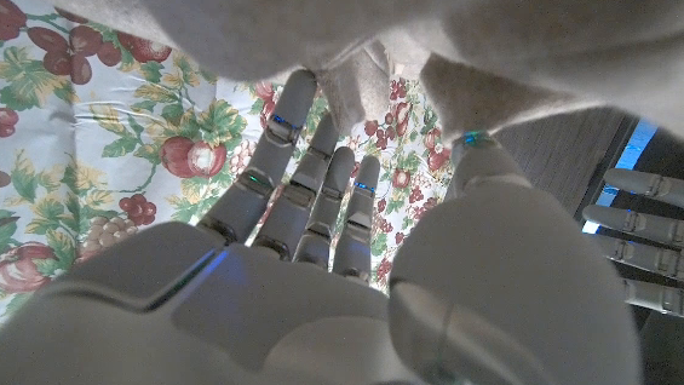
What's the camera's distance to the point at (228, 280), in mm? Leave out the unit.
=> 64
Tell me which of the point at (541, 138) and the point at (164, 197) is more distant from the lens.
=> point at (541, 138)
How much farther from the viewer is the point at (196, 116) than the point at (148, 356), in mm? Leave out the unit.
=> 368
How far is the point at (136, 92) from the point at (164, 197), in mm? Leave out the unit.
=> 139
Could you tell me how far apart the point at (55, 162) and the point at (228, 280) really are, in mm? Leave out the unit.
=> 462
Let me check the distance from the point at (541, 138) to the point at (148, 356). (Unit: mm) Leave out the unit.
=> 2181
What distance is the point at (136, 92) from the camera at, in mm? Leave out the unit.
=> 390
